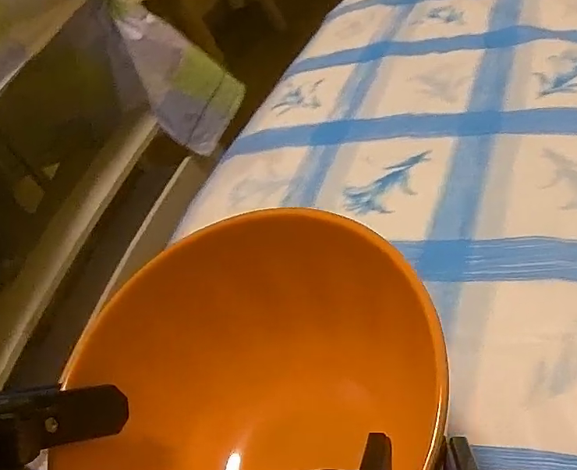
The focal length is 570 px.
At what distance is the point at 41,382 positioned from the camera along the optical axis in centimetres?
76.7

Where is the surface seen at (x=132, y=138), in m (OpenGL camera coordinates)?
(-0.269, 0.166, -0.967)

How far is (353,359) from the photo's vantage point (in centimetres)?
19.9

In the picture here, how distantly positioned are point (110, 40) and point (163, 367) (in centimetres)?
82.2

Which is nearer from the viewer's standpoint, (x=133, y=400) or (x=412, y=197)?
(x=133, y=400)

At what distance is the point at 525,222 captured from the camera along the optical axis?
0.992ft

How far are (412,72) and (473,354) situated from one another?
275mm

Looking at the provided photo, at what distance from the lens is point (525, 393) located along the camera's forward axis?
0.773 ft

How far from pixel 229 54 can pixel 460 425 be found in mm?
1882

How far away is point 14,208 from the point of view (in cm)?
127.9

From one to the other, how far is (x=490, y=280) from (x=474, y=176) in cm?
8.4

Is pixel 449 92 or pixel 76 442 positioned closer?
pixel 76 442

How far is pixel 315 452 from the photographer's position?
0.199 meters

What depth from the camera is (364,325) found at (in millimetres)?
191

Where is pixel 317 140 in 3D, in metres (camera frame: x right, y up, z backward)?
(0.021, 0.072, -0.443)

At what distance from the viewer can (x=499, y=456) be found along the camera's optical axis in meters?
0.222

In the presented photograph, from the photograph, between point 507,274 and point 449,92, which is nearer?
point 507,274

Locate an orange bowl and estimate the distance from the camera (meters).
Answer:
[262, 348], 0.218 meters
